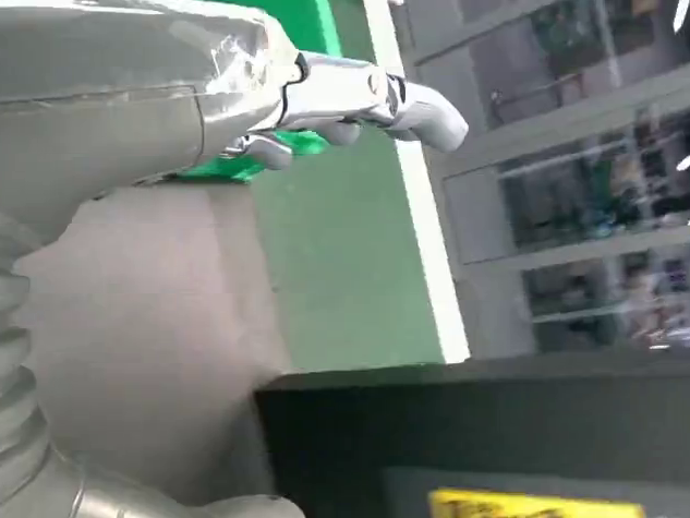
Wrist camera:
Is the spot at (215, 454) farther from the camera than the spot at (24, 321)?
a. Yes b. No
a
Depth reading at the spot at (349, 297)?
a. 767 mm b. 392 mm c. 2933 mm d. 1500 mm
b
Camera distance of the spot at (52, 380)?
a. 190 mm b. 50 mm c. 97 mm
a
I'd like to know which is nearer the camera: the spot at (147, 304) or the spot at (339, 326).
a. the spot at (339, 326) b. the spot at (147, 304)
b
